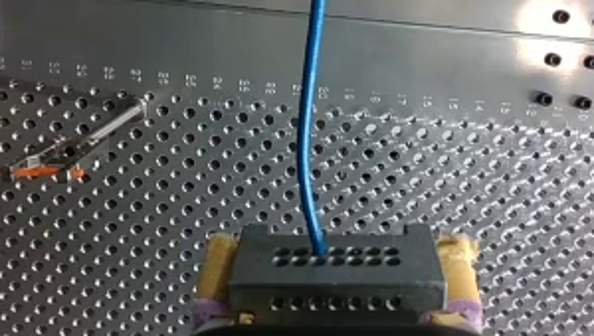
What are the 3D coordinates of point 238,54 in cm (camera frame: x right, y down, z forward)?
(-4.3, -8.4, 44.5)

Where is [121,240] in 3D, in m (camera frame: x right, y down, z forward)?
(-0.142, 0.059, 0.496)

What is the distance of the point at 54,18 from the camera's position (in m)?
0.443

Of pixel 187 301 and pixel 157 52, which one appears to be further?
pixel 187 301

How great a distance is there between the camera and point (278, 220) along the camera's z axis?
484 mm

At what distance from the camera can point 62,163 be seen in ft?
1.040

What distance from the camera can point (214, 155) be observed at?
469 millimetres

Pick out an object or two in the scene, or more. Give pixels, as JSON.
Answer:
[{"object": "blue cable", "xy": [307, 113]}, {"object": "black connector", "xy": [335, 281]}]

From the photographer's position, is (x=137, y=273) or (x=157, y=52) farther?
(x=137, y=273)

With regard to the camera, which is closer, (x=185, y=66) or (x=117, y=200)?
(x=185, y=66)

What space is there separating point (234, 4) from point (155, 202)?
0.551 feet

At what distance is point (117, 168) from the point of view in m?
0.476

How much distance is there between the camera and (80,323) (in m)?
0.522

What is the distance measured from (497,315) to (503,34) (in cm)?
23.6

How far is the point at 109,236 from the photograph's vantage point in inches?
19.43

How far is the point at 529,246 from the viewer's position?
48.1 centimetres

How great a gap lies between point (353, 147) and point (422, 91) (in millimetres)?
68

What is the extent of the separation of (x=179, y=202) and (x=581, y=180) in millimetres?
320
